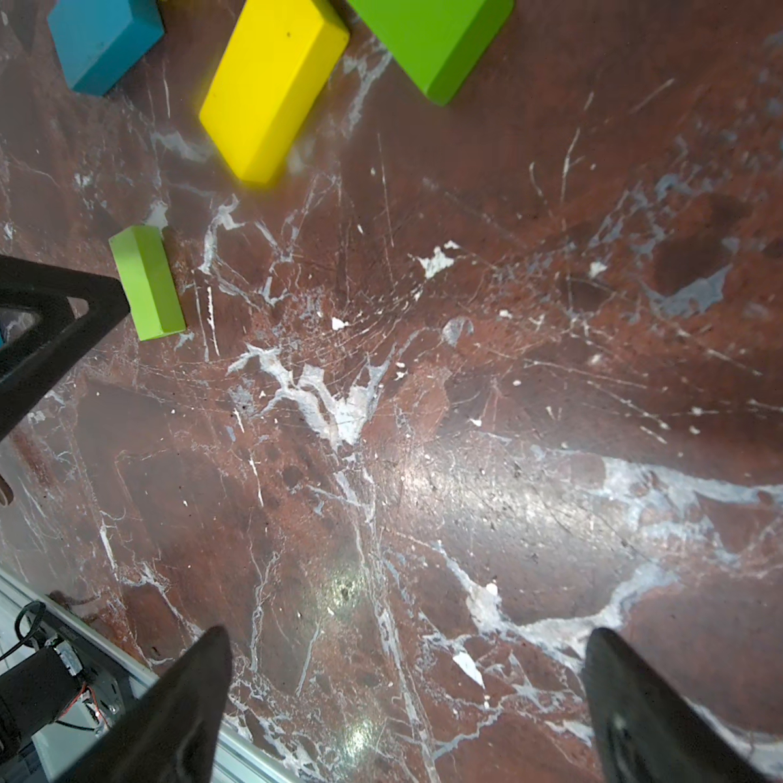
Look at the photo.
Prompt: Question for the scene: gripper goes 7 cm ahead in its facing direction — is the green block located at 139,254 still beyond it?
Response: Yes

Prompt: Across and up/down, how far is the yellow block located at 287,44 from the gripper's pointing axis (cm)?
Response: 4.0 left, 11.9 up

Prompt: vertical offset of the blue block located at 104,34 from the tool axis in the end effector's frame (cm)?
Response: 13.2 up

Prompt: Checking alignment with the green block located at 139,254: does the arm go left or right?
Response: left

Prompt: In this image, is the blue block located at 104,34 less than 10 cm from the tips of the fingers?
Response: No

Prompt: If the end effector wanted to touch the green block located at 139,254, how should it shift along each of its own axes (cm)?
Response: 13.2 left, 4.9 up, 15.8 forward

